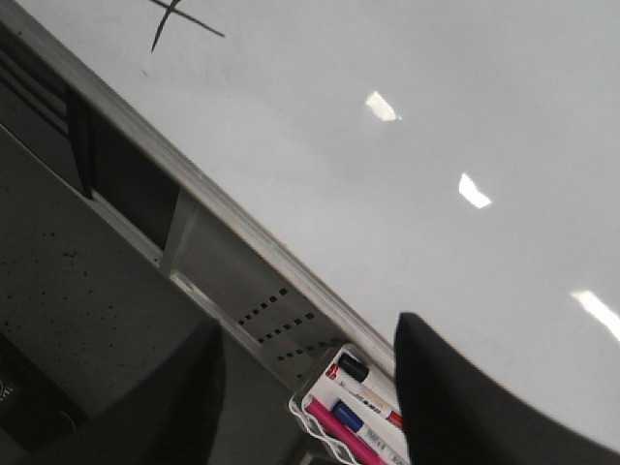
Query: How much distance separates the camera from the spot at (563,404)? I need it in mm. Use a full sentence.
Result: The z-distance from the camera to the spot at (563,404) is 330 mm.
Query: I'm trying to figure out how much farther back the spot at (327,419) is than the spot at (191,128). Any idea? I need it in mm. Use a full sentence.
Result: Along the optical axis, the spot at (327,419) lies beyond the spot at (191,128) by 129 mm.
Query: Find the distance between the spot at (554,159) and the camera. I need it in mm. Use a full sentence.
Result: The spot at (554,159) sits 288 mm from the camera.
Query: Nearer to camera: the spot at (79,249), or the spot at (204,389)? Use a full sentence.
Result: Between the spot at (79,249) and the spot at (204,389), the one that comes first in depth is the spot at (204,389).
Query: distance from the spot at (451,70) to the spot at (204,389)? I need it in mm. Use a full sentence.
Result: The real-world distance between the spot at (451,70) and the spot at (204,389) is approximately 255 mm.
